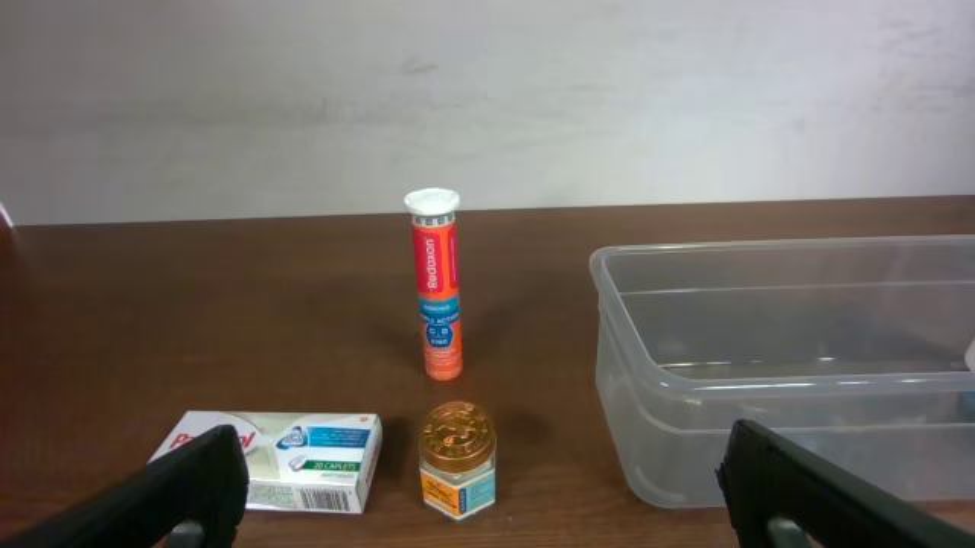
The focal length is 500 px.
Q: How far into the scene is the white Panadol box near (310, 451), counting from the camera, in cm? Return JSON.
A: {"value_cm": 26.6}
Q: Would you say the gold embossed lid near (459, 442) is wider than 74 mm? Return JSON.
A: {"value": false}
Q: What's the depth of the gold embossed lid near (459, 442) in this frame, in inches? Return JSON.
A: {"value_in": 9.6}
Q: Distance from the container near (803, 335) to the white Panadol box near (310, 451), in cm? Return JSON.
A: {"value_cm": 33.8}
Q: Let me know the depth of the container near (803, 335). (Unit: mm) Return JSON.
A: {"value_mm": 353}
